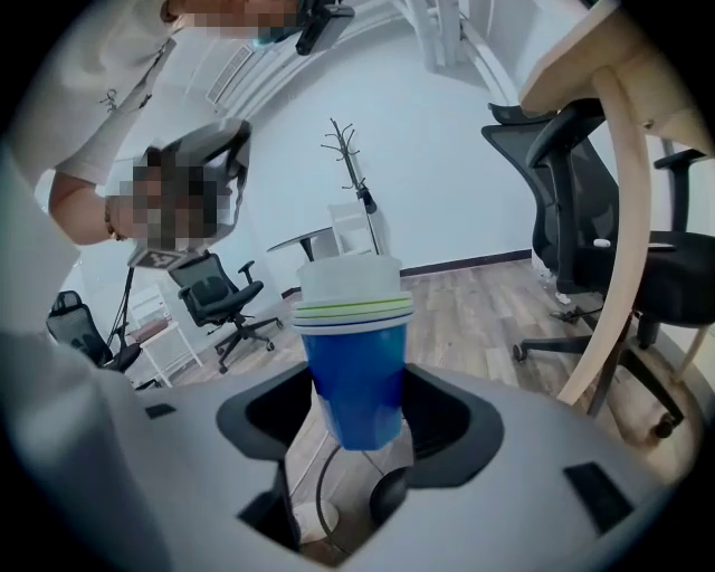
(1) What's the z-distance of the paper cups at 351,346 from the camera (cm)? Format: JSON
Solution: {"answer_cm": 6.8}
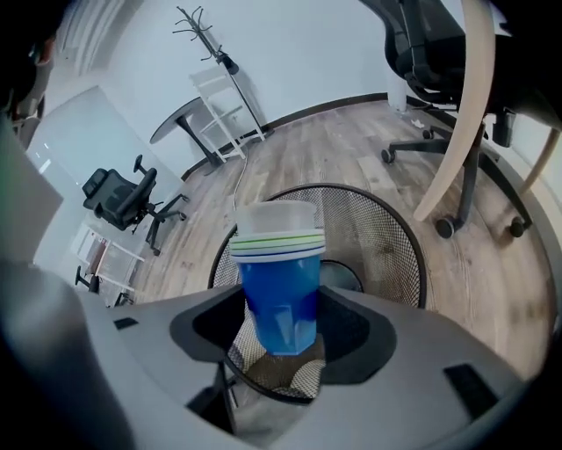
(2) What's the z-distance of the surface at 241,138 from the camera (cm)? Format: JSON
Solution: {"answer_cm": 156.6}
